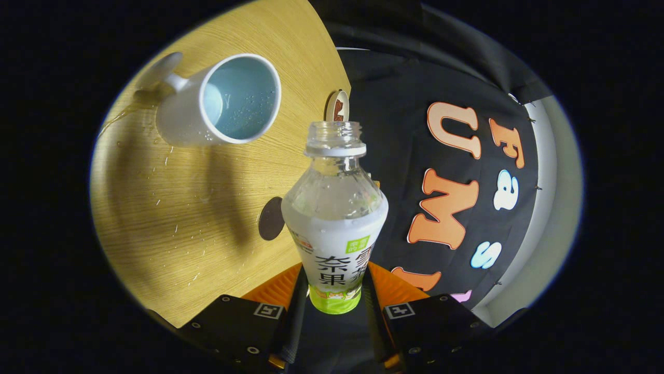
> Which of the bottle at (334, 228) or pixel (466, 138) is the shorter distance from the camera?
The bottle at (334, 228)
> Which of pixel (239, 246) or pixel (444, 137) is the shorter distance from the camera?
Pixel (239, 246)
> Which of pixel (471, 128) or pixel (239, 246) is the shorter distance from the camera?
Pixel (239, 246)
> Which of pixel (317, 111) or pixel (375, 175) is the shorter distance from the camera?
Pixel (317, 111)
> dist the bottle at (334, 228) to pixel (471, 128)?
37 inches
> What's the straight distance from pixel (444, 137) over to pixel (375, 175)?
16 inches
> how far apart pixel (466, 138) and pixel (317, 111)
27 inches
